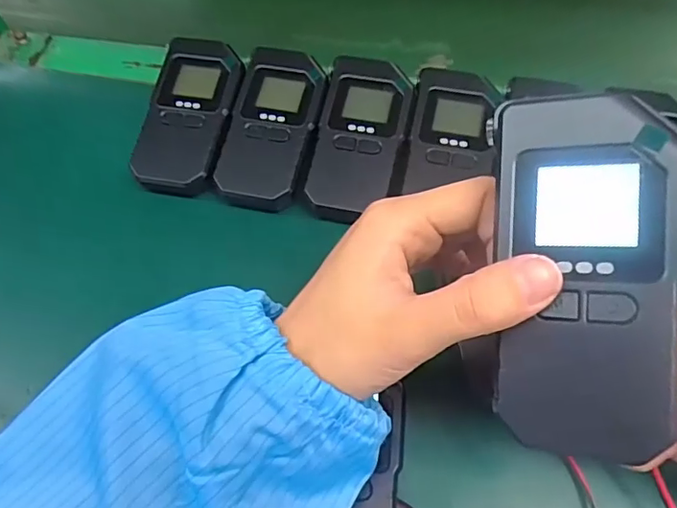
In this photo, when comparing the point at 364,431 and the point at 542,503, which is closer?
the point at 364,431

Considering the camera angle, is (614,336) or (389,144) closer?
(614,336)

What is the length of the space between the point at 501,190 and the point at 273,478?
0.14m

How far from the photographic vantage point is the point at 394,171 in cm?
33.5

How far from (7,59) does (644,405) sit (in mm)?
458

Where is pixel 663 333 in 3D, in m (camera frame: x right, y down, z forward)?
(0.099, 0.024, 0.166)

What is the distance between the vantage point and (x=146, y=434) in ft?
0.69

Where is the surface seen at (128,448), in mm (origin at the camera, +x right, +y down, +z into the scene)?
(-83, 76, 212)

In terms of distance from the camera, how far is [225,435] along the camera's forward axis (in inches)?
7.78

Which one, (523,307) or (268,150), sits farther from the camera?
(268,150)

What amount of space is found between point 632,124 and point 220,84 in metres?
0.27

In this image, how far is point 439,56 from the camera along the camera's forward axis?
412 millimetres

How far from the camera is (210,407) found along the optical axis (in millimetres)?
200

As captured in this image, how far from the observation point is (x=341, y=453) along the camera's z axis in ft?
0.70

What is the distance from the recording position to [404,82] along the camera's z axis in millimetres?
359

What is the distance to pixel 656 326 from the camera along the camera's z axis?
0.547ft

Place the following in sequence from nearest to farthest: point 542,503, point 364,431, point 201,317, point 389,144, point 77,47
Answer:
1. point 364,431
2. point 201,317
3. point 542,503
4. point 389,144
5. point 77,47

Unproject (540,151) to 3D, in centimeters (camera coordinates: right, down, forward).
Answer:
(6.9, -3.5, 18.5)

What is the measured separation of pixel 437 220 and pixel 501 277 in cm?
4.2

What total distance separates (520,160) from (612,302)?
0.06 metres

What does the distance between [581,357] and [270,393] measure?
109 mm

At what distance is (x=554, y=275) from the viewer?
17.3cm

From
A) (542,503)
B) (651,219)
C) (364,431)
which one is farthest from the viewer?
(542,503)
